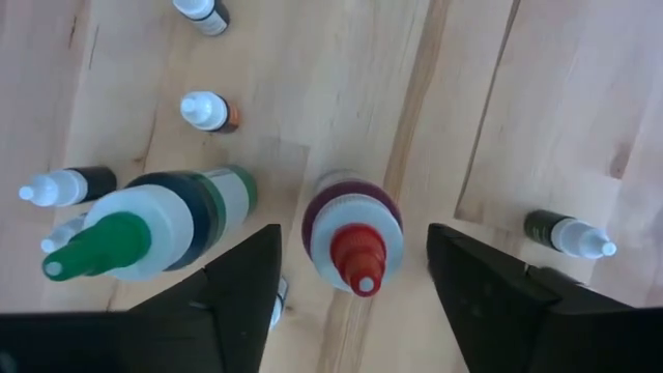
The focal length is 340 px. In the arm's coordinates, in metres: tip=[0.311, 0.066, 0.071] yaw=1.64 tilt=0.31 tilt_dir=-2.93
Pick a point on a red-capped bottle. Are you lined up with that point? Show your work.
Red-capped bottle: at (350, 237)
Spot straight below the gripper: (361, 242)
Error right in the image: about -0.005 m
Error up in the image: about 0.006 m
Image right, in the arm's axes = (cos(yaw), sin(yaw)) = (cos(1.64), sin(1.64)) = (-0.069, 0.998)
Image up, in the arm's axes = (-sin(yaw), cos(yaw)) = (-0.998, -0.069)
Move = error right * image right + error up * image up = -0.005 * (-0.069, 0.998) + 0.006 * (-0.998, -0.069) = (-0.006, -0.005) m
Goal = tip + move = (0.311, 0.066) + (-0.006, -0.005) = (0.305, 0.061) m
Length of the move = sqrt((-0.006)^2 + (-0.005)^2) = 0.008 m
Lined up (within 0.02 m)? 0.008 < 0.02, so yes
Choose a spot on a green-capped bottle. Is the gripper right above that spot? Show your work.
Green-capped bottle: at (145, 228)
Spot straight below the gripper: (361, 242)
Error right in the image: about -0.061 m
Error up in the image: about 0.007 m
Image right, in the arm's axes = (cos(yaw), sin(yaw)) = (cos(1.64), sin(1.64)) = (-0.069, 0.998)
Image up, in the arm's axes = (-sin(yaw), cos(yaw)) = (-0.998, -0.069)
Move = error right * image right + error up * image up = -0.061 * (-0.069, 0.998) + 0.007 * (-0.998, -0.069) = (-0.003, -0.061) m
Goal = tip + move = (0.311, 0.066) + (-0.003, -0.061) = (0.308, 0.005) m
Length of the move = sqrt((-0.003)^2 + (-0.061)^2) = 0.061 m
Lined up (within 0.02 m)? 0.061 >= 0.02, so no
